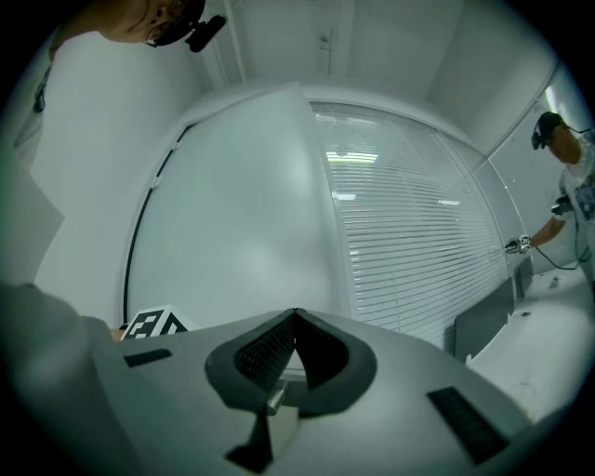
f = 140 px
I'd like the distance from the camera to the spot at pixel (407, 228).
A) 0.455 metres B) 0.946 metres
A)

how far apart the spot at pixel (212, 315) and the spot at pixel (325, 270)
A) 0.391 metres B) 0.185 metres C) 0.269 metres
A)

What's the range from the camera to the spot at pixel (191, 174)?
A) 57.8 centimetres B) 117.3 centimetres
A)

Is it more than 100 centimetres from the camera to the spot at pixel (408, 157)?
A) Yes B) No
B)

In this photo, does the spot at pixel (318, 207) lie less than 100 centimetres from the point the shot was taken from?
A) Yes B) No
A)

